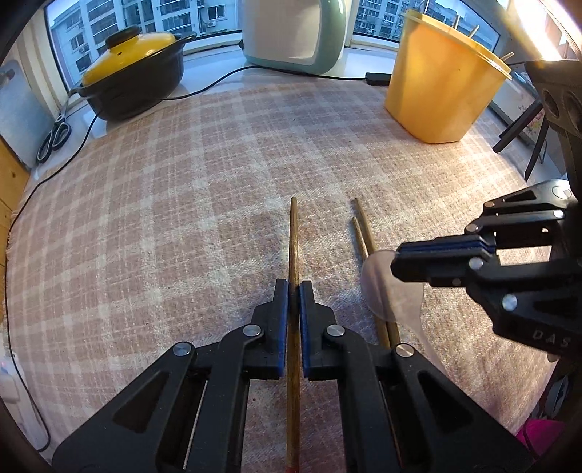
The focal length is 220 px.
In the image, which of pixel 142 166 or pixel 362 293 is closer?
pixel 362 293

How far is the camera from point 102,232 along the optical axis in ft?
0.45

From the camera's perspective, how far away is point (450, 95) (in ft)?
0.48

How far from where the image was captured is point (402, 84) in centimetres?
19.0

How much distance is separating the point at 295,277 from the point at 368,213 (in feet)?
0.26

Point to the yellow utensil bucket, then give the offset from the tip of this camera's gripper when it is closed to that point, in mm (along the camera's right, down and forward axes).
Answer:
(440, 98), offset (150, -167, 26)

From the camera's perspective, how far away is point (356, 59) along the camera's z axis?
0.34 metres

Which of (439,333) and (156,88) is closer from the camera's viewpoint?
(439,333)

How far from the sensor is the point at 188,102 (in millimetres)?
219

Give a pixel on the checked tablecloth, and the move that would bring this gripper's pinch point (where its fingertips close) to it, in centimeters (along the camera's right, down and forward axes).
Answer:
(163, 218), offset (-9.4, -4.4, 1.7)

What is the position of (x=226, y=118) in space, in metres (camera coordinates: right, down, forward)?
(-0.066, -0.115, 0.204)

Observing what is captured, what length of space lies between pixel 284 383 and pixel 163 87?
13.24 inches

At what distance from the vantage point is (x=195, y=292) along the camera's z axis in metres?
0.13

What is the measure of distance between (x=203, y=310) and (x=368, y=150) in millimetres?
192

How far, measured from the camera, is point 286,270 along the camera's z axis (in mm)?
138

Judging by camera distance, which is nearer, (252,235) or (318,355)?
(318,355)

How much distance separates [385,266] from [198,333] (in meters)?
0.12

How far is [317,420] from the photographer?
0.10 metres

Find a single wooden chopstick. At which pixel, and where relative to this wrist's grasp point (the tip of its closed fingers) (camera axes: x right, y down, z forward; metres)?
(293, 237), offset (0.001, -0.031, 0.011)

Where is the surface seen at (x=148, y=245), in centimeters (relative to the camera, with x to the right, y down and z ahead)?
(-10.1, 1.1, 13.7)
